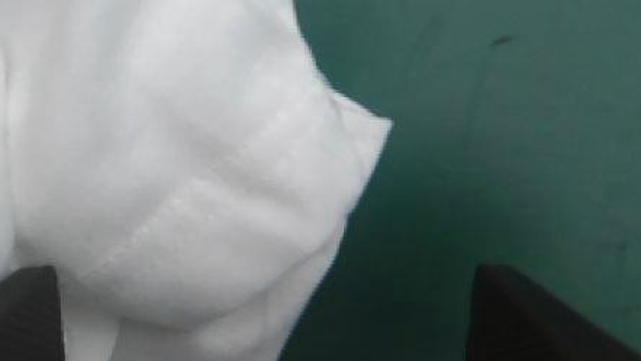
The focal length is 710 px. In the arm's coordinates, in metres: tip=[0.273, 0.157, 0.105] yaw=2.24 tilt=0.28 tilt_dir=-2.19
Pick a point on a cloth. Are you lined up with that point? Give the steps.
Cloth: at (52, 67)
Going straight down, the gripper lands at: (264, 298)
Error right in the picture ≈ -0.036 m
Error up in the picture ≈ 0.042 m
Picture right, in the arm's axes = (cos(yaw), sin(yaw)) = (cos(2.24), sin(2.24)) = (-0.620, 0.784)
Picture up, in the arm's axes = (-sin(yaw), cos(yaw)) = (-0.784, -0.620)
Move = error right * picture right + error up * picture up = -0.036 * (-0.620, 0.784) + 0.042 * (-0.784, -0.620) = (-0.011, -0.054) m
Goal = tip + move = (0.273, 0.157) + (-0.011, -0.054) = (0.262, 0.103) m
Length of the move = sqrt((-0.011)^2 + (-0.054)^2) = 0.055 m
Lined up (within 0.02 m)? 0.055 >= 0.02, so no
